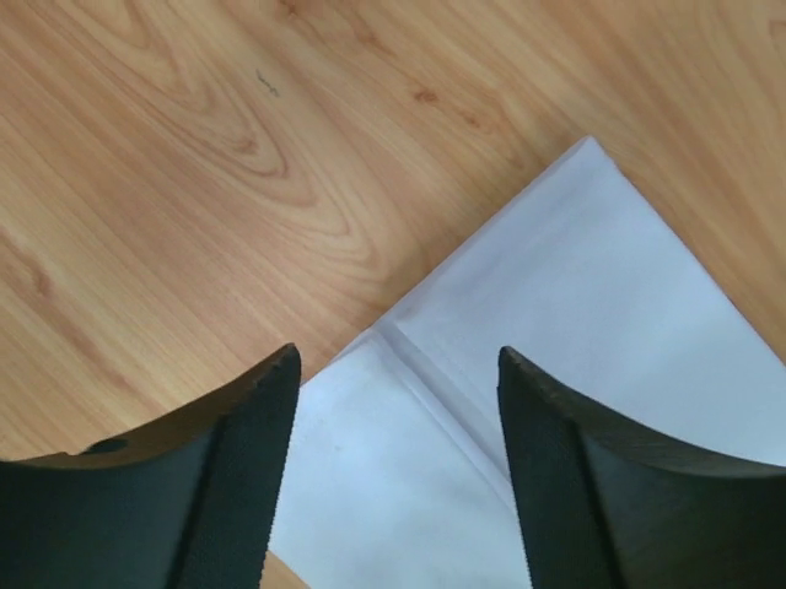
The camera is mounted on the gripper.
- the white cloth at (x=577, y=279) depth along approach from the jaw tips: 5.8 cm.
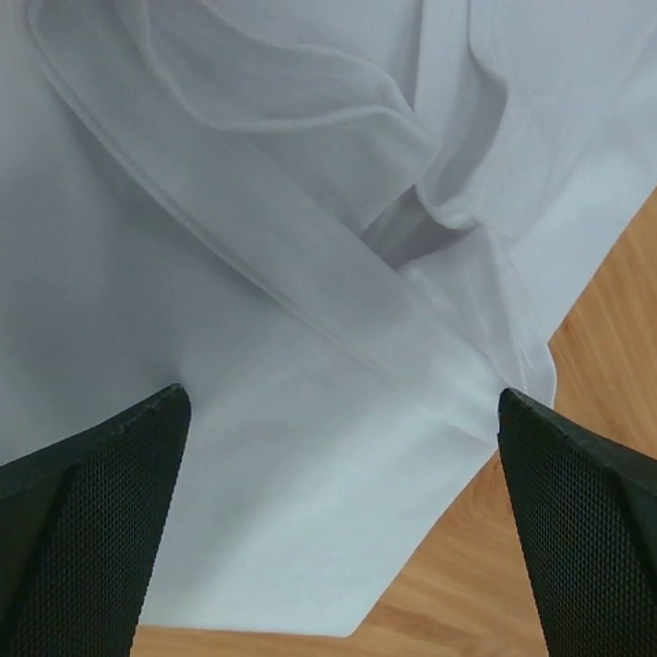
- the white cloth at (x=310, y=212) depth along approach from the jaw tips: 5.2 cm.
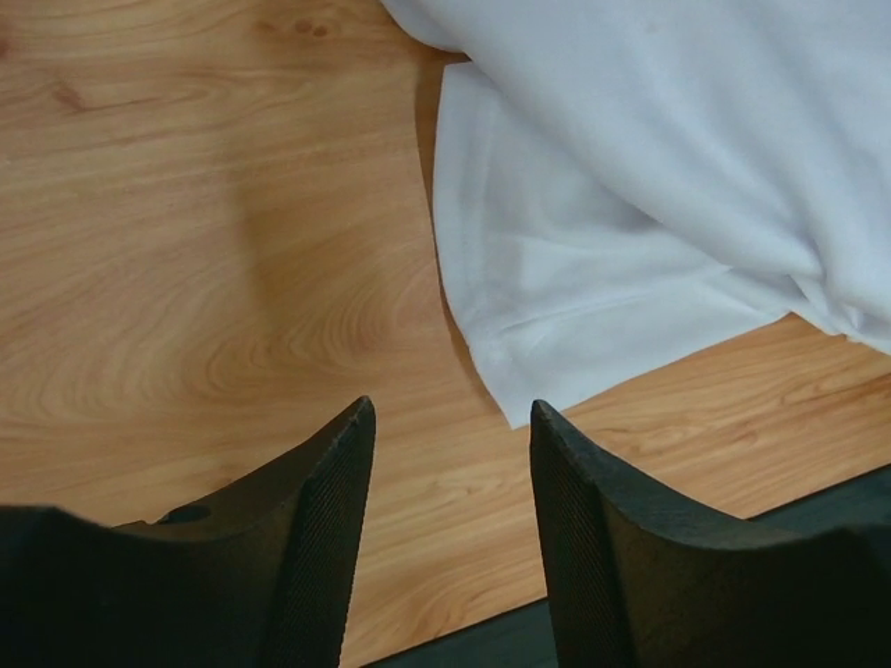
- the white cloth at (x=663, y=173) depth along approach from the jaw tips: 7.3 cm.
